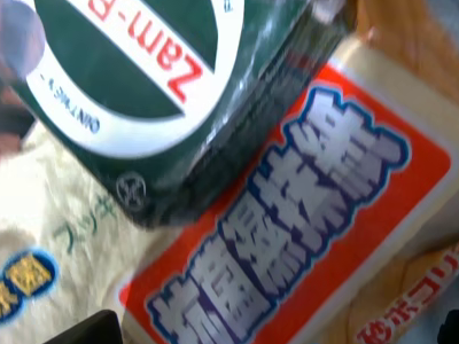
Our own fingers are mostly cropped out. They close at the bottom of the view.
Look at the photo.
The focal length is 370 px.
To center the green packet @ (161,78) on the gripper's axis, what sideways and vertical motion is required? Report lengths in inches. Go 0.9in left and 2.4in up.
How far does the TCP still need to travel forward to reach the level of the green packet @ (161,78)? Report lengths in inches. The green packet @ (161,78): 0.4in.
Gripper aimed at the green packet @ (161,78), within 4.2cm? No.
